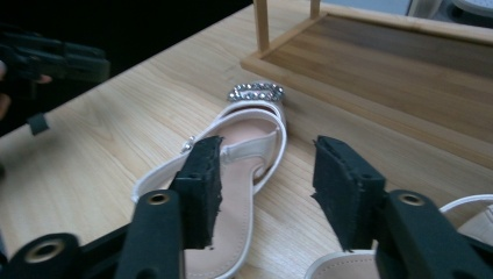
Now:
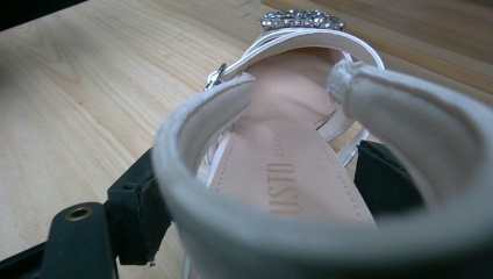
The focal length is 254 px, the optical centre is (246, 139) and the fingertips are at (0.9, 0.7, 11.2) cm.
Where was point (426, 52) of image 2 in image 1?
[353, 103]
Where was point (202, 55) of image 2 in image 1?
[195, 114]
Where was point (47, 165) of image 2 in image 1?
[95, 198]
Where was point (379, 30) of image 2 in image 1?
[324, 87]
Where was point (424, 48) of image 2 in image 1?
[353, 99]
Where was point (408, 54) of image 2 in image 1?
[342, 104]
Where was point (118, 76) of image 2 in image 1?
[138, 134]
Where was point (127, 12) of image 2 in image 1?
[144, 83]
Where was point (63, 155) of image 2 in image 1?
[104, 191]
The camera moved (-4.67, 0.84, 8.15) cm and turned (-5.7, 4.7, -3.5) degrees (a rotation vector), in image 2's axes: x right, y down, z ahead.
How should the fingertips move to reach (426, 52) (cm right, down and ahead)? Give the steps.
Same point in image 1: (353, 103)
Lens distortion: small
Corrected for the turn = (353, 103) rotated by (5.7, -4.7, 3.5) degrees = (334, 84)
Parallax in x = 334 − 426 = -92 px
Pixels from centre = 334 − 246 = 88 px
Depth = (focal length × move right − pixels from centre × move ahead) ÷ parallax = (254 × (-4.67) − 88 × 8.15) ÷ (-92) = (-1186.18 − 717.2) ÷ (-92) = -1903.38 ÷ (-92) = 20.7 cm
Right of the camera ≈ 14.8 cm
Down from the camera ≈ -7.2 cm
From the fingertips = (right, down, depth) − fingertips = (14.8, -7.2, 20.7) − (0.9, 0.7, 11.2) = (13.9, -7.9, 9.5) cm
Is that point where the fingertips would close? no
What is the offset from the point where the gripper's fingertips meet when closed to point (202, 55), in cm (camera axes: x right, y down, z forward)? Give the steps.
Same point in image 1: (195, 114)
Lens distortion: small
Corrected for the turn = (195, 114) rotated by (5.7, -4.7, 3.5) degrees = (174, 84)
Parallax in y = 84 − 55 = 29 px
Pixels from centre = 84 − 139 = -55 px
Depth = (focal length × move down − pixels from centre × move ahead) ÷ parallax = (254 × 0.84 − (-55) × 8.15) ÷ 29 = (213.36 − (-448.25)) ÷ 29 = 661.61 ÷ 29 = 22.8 cm
Right of the camera = (x − centre x) × depth ÷ focal length = (202 − 246) × 22.8 ÷ 254 = -3.9 cm
Down from the camera = (y − centre y) × depth ÷ focal length = (55 − 139) × 22.8 ÷ 254 = -7.5 cm
From the fingertips = (right, down, depth) − fingertips = (-3.9, -7.5, 22.8) − (0.9, 0.7, 11.2) = (-4.8, -8.2, 11.6) cm
Is that point where the fingertips would close? no
